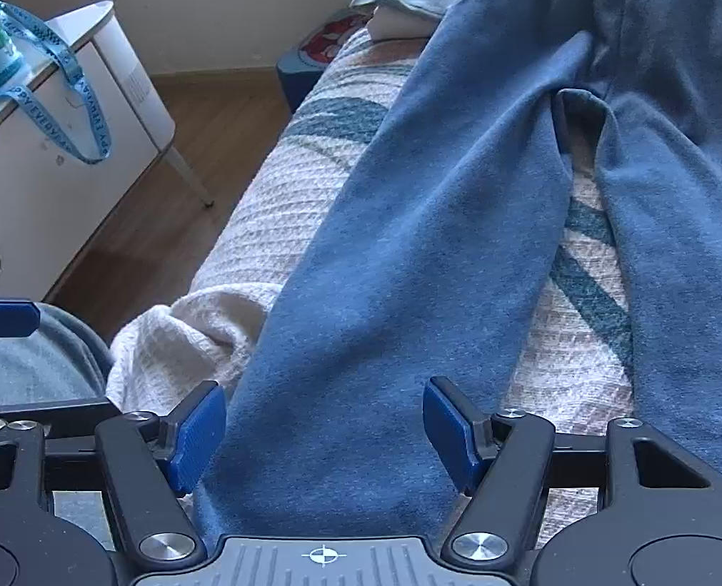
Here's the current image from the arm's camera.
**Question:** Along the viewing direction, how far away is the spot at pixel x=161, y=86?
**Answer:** About 136.2 centimeters.

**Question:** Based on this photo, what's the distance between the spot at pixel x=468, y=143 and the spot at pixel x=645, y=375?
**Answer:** About 16.1 centimeters.

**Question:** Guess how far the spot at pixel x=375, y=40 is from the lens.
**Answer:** About 42.3 centimeters.

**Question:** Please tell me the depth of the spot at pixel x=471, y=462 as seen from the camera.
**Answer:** About 9.4 centimeters.

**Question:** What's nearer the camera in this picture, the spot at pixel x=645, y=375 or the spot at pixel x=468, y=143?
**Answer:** The spot at pixel x=645, y=375.

